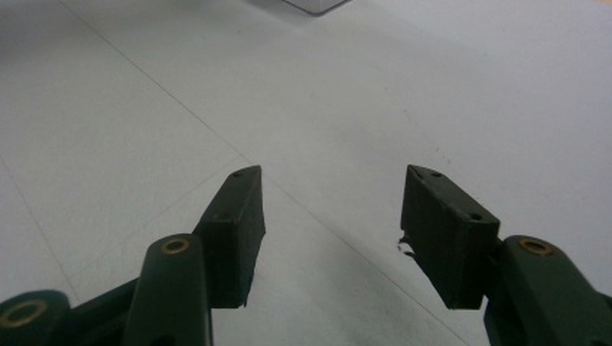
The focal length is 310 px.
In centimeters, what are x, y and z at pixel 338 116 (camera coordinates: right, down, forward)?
(1.9, -3.3, 18.5)

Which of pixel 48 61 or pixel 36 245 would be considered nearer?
pixel 36 245

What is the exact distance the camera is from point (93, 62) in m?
0.222

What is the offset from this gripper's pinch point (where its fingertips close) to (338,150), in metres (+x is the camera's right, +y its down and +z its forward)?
(0.009, -0.018, 0.057)

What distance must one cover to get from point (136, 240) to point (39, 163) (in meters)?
0.081

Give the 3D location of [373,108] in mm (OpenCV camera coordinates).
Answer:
(41, -38, 188)

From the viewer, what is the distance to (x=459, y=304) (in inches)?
2.88

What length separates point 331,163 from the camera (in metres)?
0.164

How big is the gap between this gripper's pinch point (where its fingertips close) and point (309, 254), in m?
0.038

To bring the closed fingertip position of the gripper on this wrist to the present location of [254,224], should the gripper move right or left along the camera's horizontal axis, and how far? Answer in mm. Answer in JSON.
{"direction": "left", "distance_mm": 23}

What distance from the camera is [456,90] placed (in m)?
0.196

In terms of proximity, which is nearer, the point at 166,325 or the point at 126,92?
the point at 166,325

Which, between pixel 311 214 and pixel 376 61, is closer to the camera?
pixel 311 214

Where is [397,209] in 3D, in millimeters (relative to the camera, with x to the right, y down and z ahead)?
(43, 18, 148)

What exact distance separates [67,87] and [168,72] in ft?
0.217

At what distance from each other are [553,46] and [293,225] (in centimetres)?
22.8

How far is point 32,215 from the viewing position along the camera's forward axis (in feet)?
0.491

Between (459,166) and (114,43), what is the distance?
255 millimetres

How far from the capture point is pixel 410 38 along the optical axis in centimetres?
23.1

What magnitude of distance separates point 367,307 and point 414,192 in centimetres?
5.7

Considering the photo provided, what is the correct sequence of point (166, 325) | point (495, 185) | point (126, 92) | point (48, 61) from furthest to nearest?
1. point (48, 61)
2. point (126, 92)
3. point (495, 185)
4. point (166, 325)

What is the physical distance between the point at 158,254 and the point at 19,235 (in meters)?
0.130

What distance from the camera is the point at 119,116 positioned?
0.620 feet

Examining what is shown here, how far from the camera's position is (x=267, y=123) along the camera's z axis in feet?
0.598

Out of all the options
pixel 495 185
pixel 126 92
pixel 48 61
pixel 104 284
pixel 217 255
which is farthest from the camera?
pixel 48 61

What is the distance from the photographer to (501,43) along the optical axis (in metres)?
0.225

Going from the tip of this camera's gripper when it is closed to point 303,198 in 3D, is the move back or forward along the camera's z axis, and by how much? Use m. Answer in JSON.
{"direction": "forward", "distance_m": 0.040}
